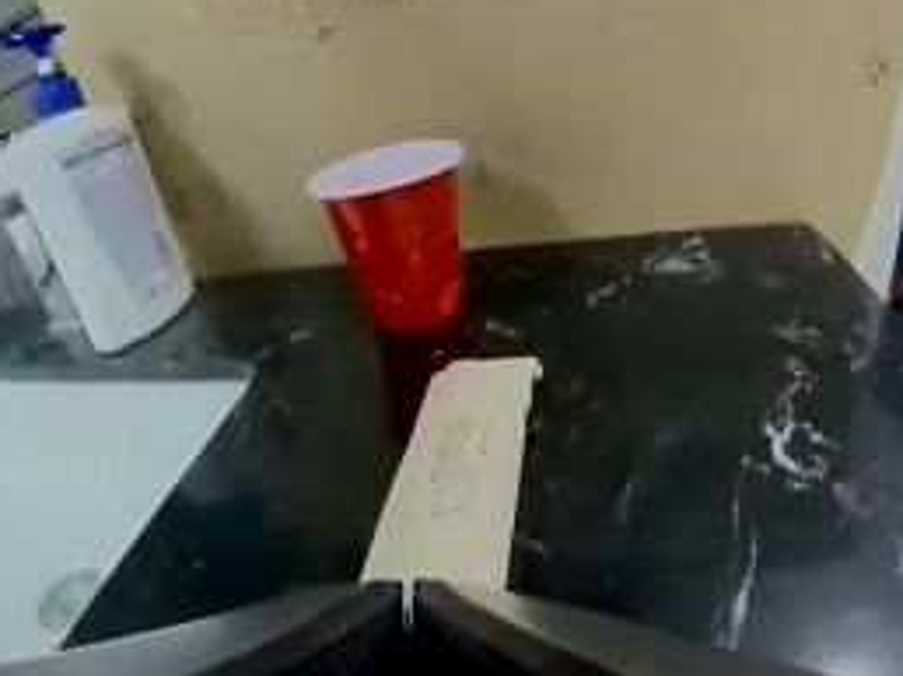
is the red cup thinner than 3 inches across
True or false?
True.
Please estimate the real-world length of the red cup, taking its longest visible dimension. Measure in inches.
3.6
